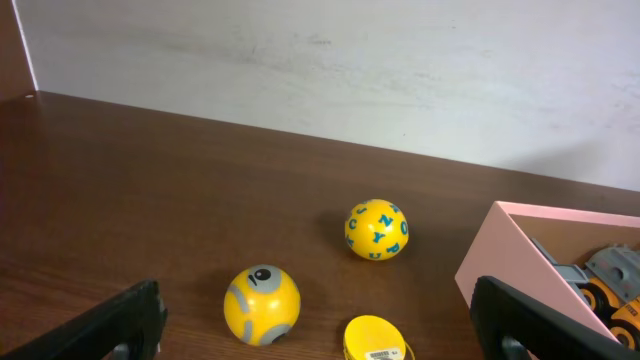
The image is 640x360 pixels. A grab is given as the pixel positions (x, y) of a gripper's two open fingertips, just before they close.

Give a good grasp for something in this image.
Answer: [[336, 219], [413, 234]]

